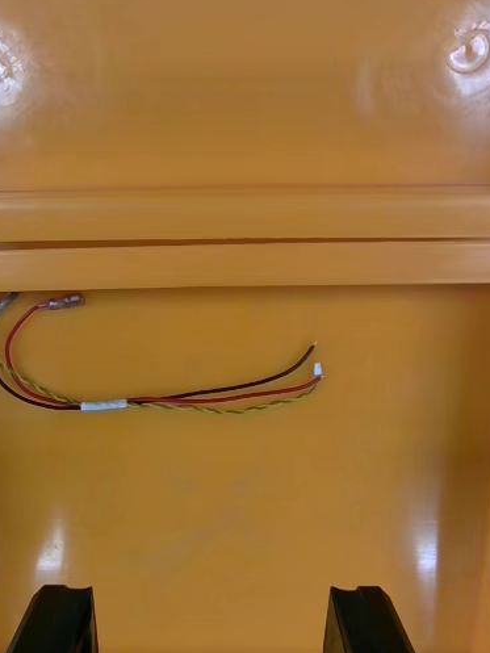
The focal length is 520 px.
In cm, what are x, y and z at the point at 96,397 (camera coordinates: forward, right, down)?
(26.2, -7.7, 3.7)

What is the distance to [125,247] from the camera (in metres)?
0.184

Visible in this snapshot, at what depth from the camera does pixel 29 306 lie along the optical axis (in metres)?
0.251

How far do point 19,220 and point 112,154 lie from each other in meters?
0.071

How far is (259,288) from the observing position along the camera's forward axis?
253mm

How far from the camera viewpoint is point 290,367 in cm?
26.2

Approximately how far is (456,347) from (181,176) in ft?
0.515

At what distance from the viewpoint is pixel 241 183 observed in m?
0.241

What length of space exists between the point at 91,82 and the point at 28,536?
23.9 cm

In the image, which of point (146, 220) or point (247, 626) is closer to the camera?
point (146, 220)

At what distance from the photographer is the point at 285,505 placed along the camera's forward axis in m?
0.279

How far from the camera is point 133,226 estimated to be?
0.184 metres

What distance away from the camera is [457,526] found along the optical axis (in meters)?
0.285

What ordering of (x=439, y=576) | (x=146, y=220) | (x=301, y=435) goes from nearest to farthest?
1. (x=146, y=220)
2. (x=301, y=435)
3. (x=439, y=576)

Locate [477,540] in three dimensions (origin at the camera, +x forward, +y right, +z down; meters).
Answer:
(0.287, 0.128, 0.118)

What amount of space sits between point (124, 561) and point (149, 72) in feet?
0.831

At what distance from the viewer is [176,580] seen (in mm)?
289

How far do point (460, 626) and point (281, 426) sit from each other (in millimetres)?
166

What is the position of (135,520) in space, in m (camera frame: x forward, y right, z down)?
(0.279, -0.060, 0.108)

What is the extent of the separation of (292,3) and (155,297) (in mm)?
141

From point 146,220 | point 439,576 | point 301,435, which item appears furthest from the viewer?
point 439,576

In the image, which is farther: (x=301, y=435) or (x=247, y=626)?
(x=247, y=626)

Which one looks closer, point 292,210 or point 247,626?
point 292,210
